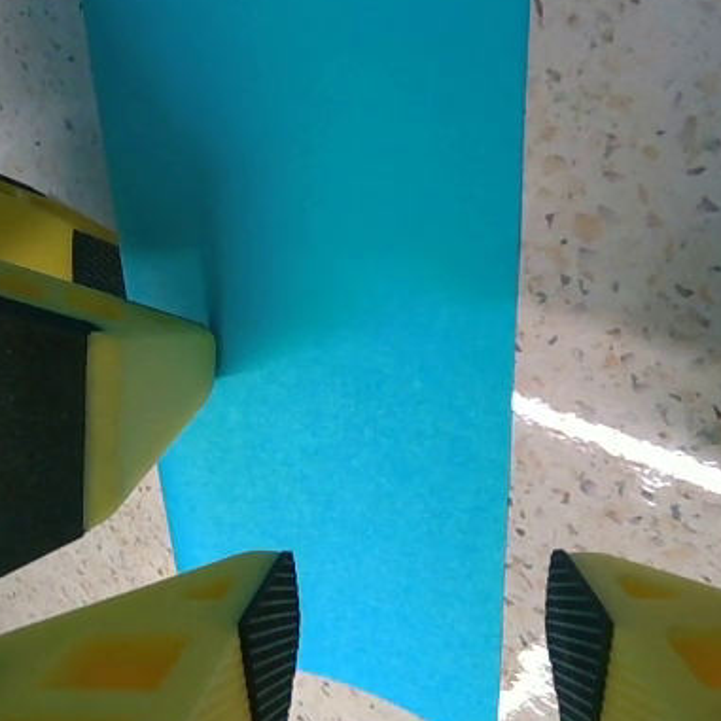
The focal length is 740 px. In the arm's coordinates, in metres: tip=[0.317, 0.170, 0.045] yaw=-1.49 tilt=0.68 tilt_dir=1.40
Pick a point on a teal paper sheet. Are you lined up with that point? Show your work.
Teal paper sheet: pixel (305, 19)
Spot straight below the gripper: (566, 464)
Offset right in the picture ≈ -0.053 m
Offset up in the picture ≈ 0.072 m
Picture right, in the arm's axes = (cos(yaw), sin(yaw)) = (cos(-1.49), sin(-1.49)) = (0.081, -0.997)
Picture up, in the arm's axes = (-sin(yaw), cos(yaw)) = (0.997, 0.081)
Move = offset right * picture right + offset up * picture up = -0.053 * (0.081, -0.997) + 0.072 * (0.997, 0.081) = (0.067, 0.059) m
Goal = tip + move = (0.317, 0.170) + (0.067, 0.059) = (0.384, 0.229) m
Length of the move = sqrt(0.067^2 + 0.059^2) = 0.089 m
Lined up (within 0.02 m)? 0.089 >= 0.02, so no
